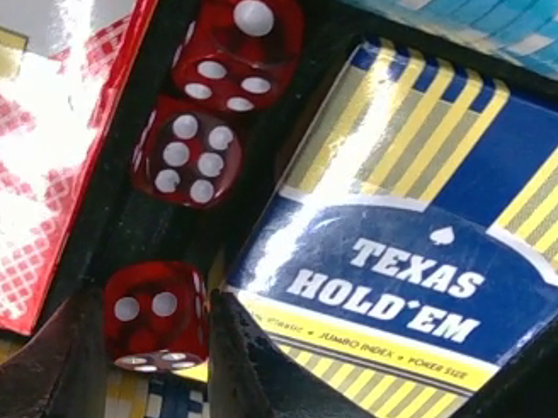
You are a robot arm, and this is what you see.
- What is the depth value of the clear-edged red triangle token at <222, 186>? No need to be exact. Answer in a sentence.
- I can't spot any clear-edged red triangle token.
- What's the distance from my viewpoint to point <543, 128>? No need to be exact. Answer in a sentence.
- Point <543, 128> sits about 13 centimeters away.
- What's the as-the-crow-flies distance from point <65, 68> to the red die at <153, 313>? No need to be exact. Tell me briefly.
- Somewhere around 5 centimeters.
